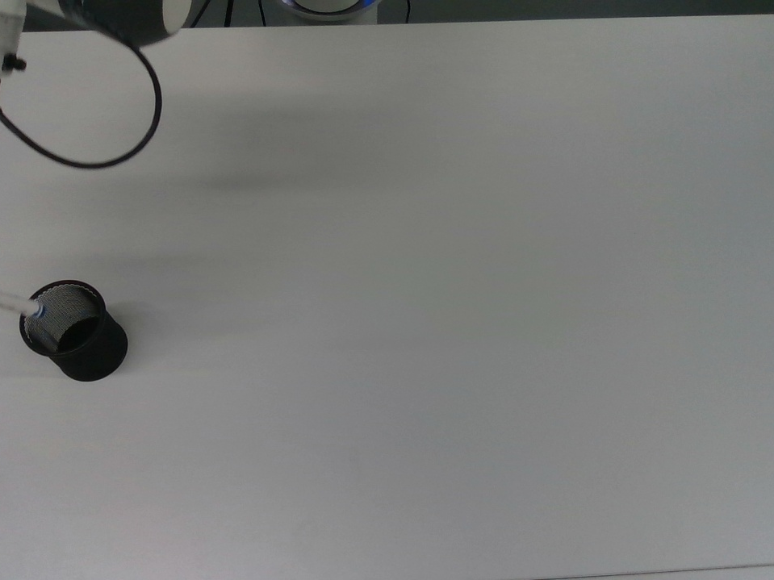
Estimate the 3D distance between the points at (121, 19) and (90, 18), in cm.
3.7
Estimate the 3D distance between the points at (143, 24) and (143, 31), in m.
0.007
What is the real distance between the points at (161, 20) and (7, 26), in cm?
11.4
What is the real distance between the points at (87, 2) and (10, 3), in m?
0.067
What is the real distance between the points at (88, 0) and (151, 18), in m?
0.048
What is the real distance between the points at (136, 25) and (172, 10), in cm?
3.1
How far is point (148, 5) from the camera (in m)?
0.565
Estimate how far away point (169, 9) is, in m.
0.577
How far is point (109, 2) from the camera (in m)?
0.559
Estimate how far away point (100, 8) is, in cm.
56.7
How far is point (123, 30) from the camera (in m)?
0.578
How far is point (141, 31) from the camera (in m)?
0.582
